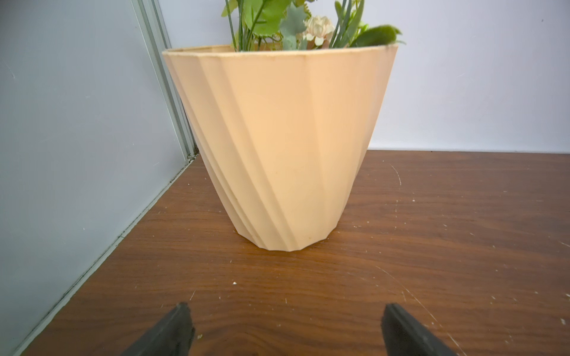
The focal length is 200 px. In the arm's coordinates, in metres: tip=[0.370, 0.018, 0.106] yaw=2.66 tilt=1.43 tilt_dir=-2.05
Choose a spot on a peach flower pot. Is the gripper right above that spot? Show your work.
Peach flower pot: pixel (277, 147)
Where the gripper would land: below the picture
Gap right in the picture ≈ -0.004 m
Gap up in the picture ≈ 0.087 m
Picture right, in the arm's axes = (cos(yaw), sin(yaw)) = (cos(2.66), sin(2.66)) = (-0.886, 0.463)
Picture up, in the arm's axes = (-sin(yaw), cos(yaw)) = (-0.463, -0.886)
Move = gap right × picture right + gap up × picture up = -0.004 × (-0.886, 0.463) + 0.087 × (-0.463, -0.886) = (-0.037, -0.079) m
New position = tip + move = (0.370, 0.018) + (-0.037, -0.079) = (0.333, -0.061) m
Length of the move = √((-0.037)² + (-0.079)²) = 0.087 m
Lined up (within 0.02 m)? 0.087 ≥ 0.02, so no
